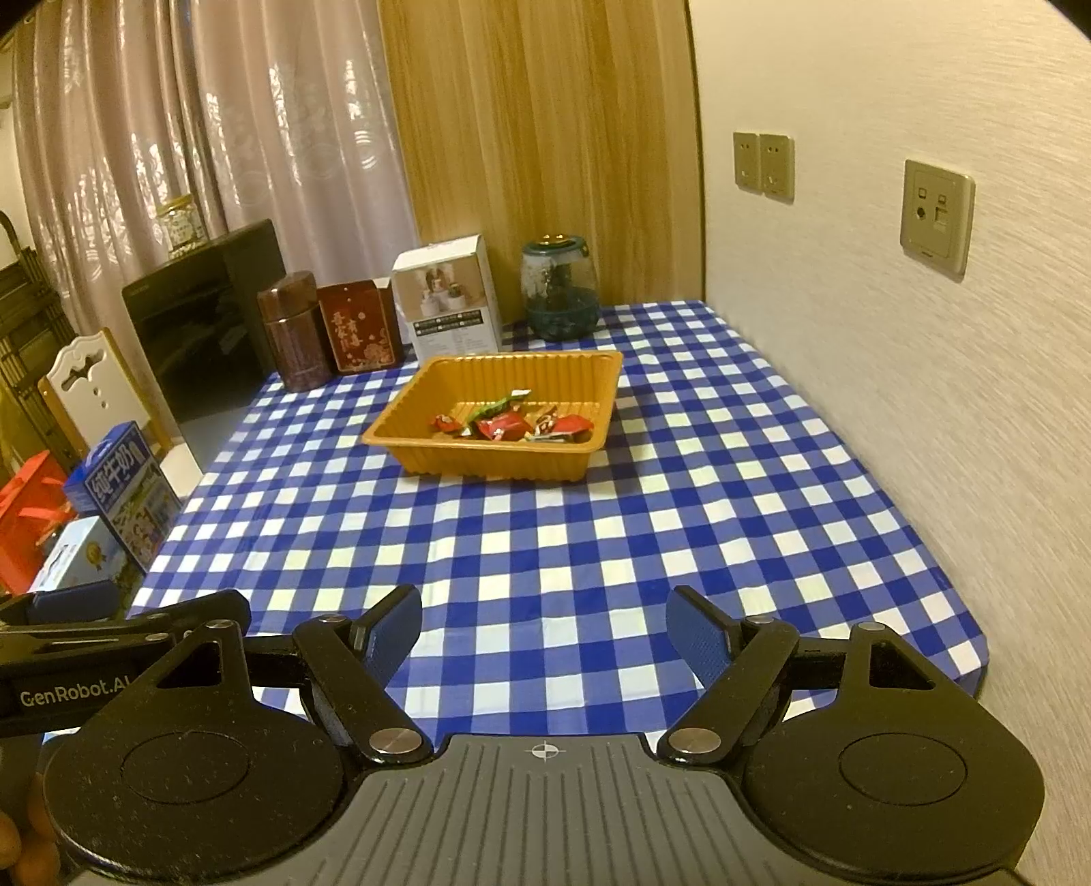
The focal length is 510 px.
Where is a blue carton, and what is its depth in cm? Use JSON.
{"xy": [119, 484], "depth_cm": 80.7}
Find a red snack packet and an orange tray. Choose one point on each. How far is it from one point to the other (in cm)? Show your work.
Red snack packet: pixel (509, 426), depth ≈ 59.3 cm
Orange tray: pixel (573, 379), depth ≈ 65.9 cm
Offset across the image ≈ 10.3 cm
Depth offset = 65.9 - 59.3 = 6.6 cm
Distance = √(offset across the image² + depth offset²) = √(10.3² + 6.6²) = 12.2 cm
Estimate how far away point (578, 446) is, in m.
0.488
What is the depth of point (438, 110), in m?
0.668
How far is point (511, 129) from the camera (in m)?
0.702
